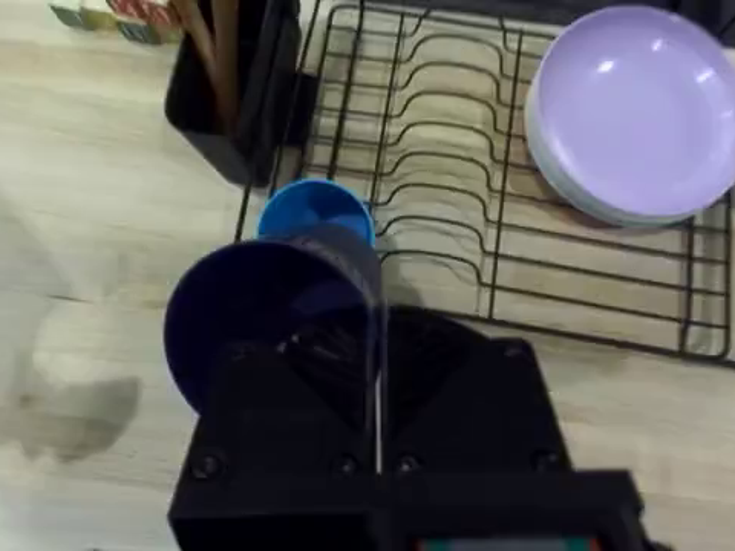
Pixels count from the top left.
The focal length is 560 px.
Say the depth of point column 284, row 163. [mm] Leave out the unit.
488

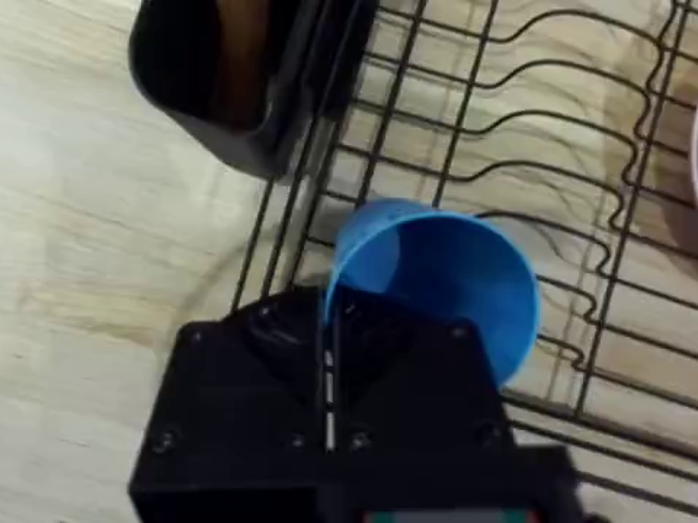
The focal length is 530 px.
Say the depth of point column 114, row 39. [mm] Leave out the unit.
296

